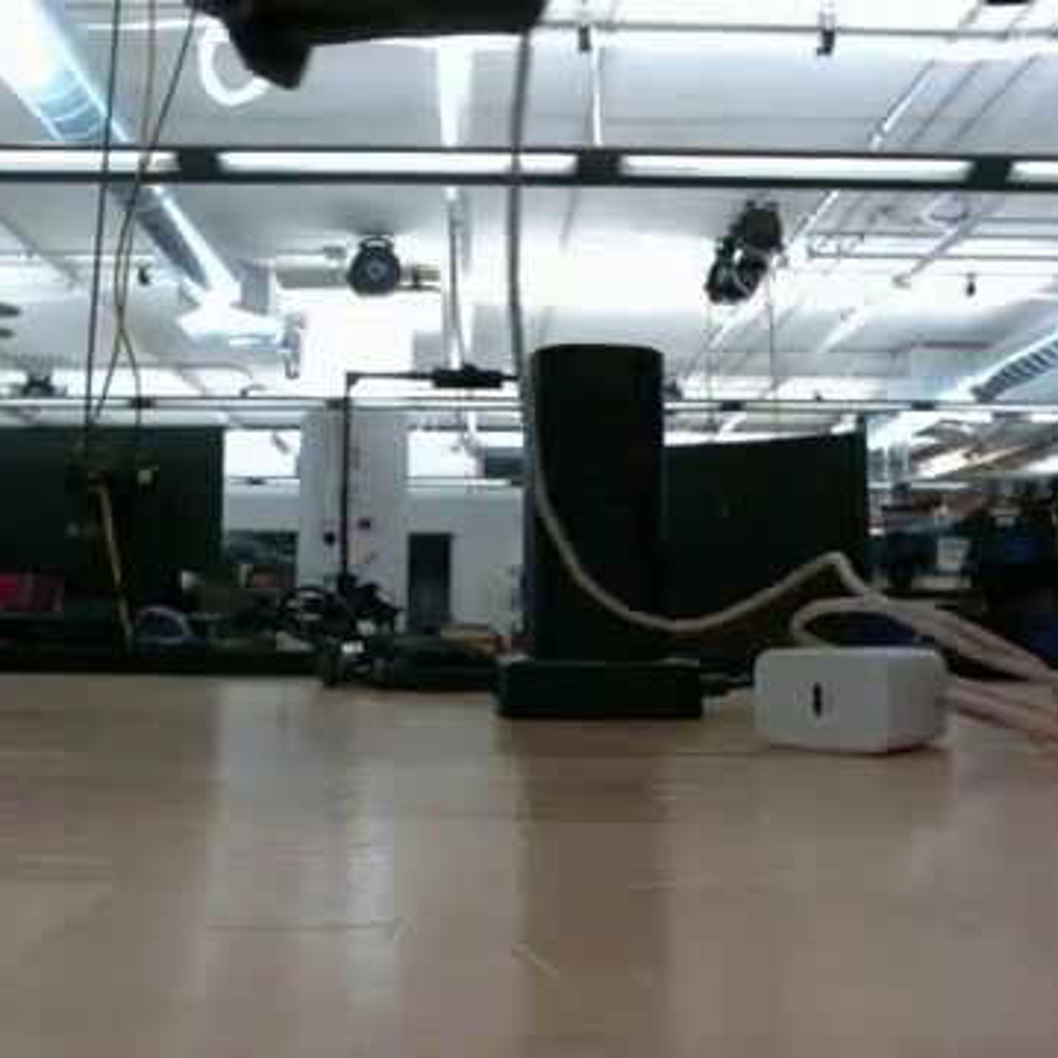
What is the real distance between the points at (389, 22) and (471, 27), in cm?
2.4
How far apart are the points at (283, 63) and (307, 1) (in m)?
0.075
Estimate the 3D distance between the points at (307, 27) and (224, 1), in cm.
5.8
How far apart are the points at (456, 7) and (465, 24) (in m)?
0.011
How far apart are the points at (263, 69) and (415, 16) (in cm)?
9.6
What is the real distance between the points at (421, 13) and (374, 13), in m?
0.013
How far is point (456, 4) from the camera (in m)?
0.266
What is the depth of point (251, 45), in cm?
32.3
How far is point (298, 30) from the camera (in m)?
0.285
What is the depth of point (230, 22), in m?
0.321
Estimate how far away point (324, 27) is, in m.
0.282
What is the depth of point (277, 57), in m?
0.329
